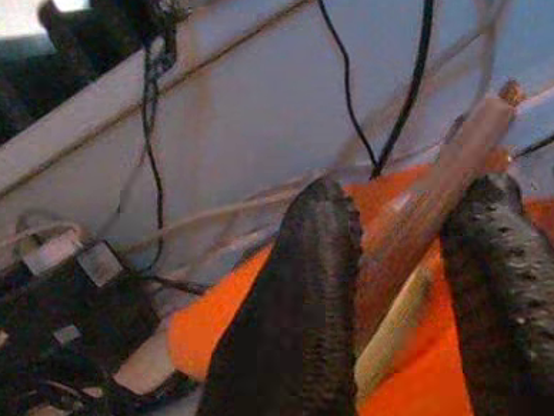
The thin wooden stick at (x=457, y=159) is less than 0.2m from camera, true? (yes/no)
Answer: yes
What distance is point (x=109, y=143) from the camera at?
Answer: 0.575m
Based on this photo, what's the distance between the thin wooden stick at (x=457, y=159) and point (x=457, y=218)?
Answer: 0.013m
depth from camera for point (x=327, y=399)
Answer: 0.062m
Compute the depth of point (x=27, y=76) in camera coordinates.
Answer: 0.646m
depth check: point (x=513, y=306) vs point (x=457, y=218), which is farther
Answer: point (x=457, y=218)
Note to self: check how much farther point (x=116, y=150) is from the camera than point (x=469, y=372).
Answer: 0.494m
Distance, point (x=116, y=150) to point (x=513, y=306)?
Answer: 0.543m
